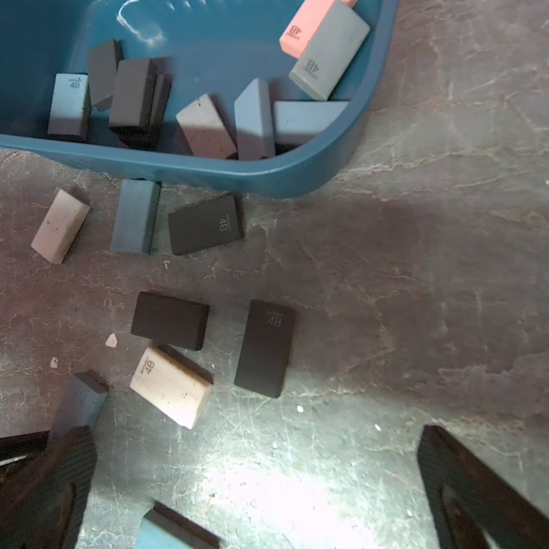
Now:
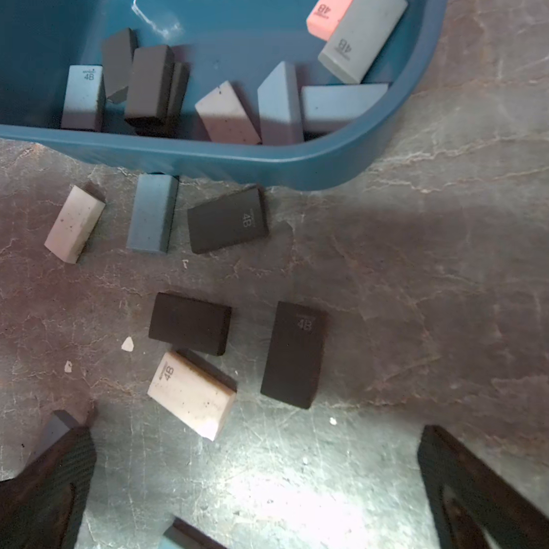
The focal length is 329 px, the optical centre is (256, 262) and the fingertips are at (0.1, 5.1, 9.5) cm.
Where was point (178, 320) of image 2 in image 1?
[158, 317]
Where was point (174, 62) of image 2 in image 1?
[157, 74]
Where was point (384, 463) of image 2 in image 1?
[344, 445]
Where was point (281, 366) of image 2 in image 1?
[254, 359]
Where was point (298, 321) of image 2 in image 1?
[269, 317]
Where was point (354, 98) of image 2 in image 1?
[321, 114]
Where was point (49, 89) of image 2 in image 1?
[35, 95]
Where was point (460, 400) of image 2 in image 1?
[411, 388]
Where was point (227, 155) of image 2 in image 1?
[204, 168]
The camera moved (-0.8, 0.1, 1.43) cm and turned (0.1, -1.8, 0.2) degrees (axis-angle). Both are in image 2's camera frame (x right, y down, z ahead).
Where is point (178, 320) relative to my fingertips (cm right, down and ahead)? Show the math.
Match in image 1: (158, 317)
Lens distortion: small
With the camera's turn undone = (158, 317) rotated by (-0.1, 1.8, -0.2) degrees = (169, 317)
Parallax in x = 169 − 178 = -9 px, too small to triangulate
Depth ≈ 18.3 cm
Right of the camera ≈ -4.3 cm
Down from the camera ≈ 3.0 cm
Offset = (right, down, depth) − fingertips = (-4.3, 3.0, 18.3) − (0.1, 5.1, 9.5) = (-4.4, -2.1, 8.8) cm
Is that point where the fingertips would close? no
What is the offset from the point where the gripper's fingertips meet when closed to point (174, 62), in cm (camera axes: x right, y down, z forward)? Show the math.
Match in image 1: (157, 74)
Lens distortion: small
With the camera's turn undone = (157, 74) rotated by (-0.1, 1.8, -0.2) degrees = (168, 77)
Parallax in y = 77 − 62 = 15 px
Pixels from centre = 77 − 262 = -185 px
Depth = (focal length × move down − pixels from centre × move ahead) ÷ parallax = (329 × 0.1 − (-185) × 1.43) ÷ 15 = (32.9 − (-264.55)) ÷ 15 = 297.45 ÷ 15 = 19.8 cm
Right of the camera ≈ -4.9 cm
Down from the camera ≈ -11.2 cm
Offset = (right, down, depth) − fingertips = (-4.9, -11.2, 19.8) − (0.1, 5.1, 9.5) = (-5.0, -16.3, 10.3) cm
Is that point where the fingertips would close? no
